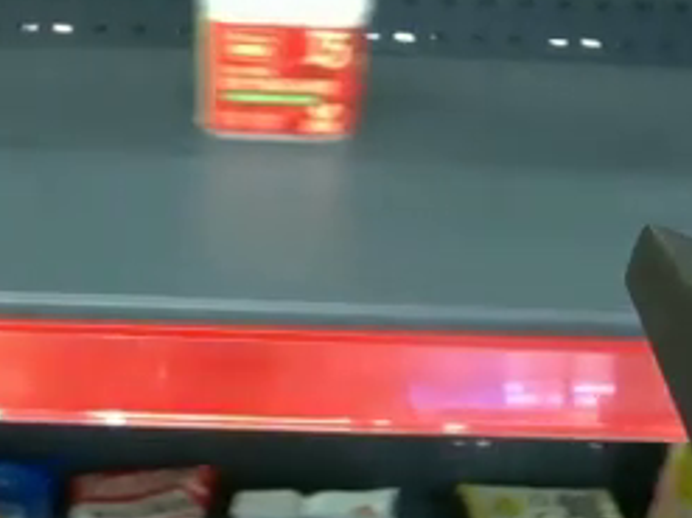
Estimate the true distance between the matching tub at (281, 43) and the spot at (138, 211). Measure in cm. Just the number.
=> 11.7
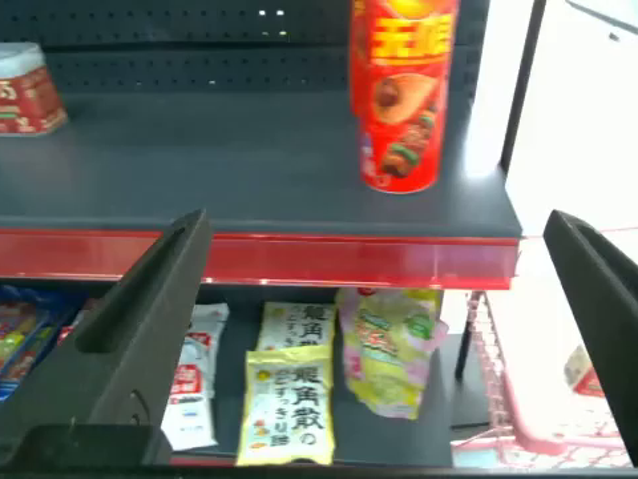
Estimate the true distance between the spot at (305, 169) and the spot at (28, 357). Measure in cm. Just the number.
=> 64.3
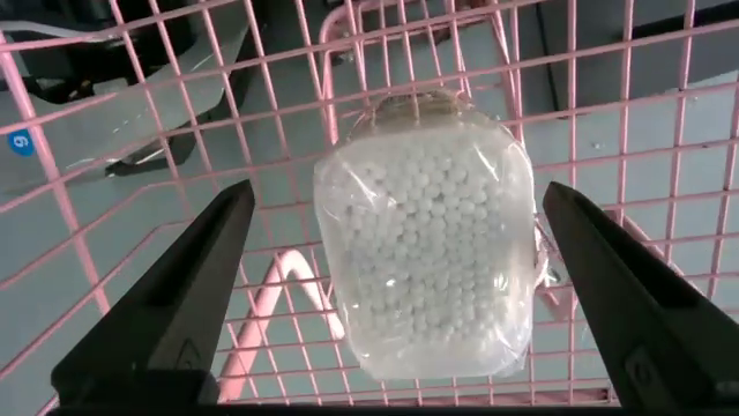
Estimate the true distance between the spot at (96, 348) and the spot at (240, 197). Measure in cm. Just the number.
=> 5.9
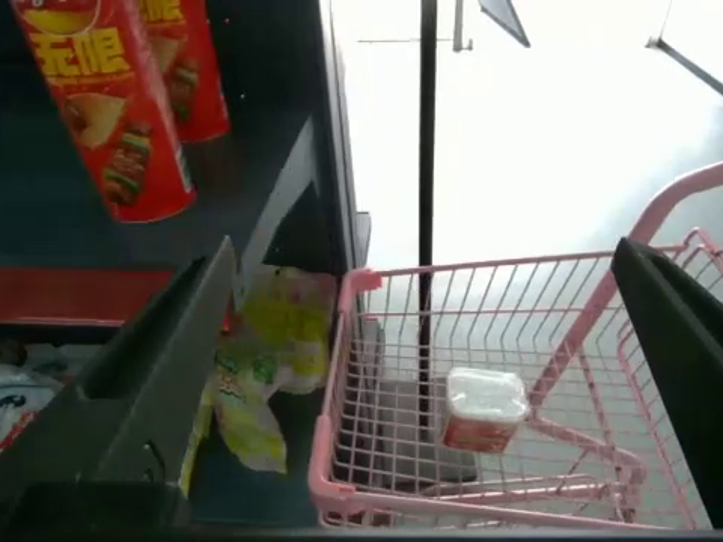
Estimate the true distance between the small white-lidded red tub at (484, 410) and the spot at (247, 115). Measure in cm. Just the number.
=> 40.8
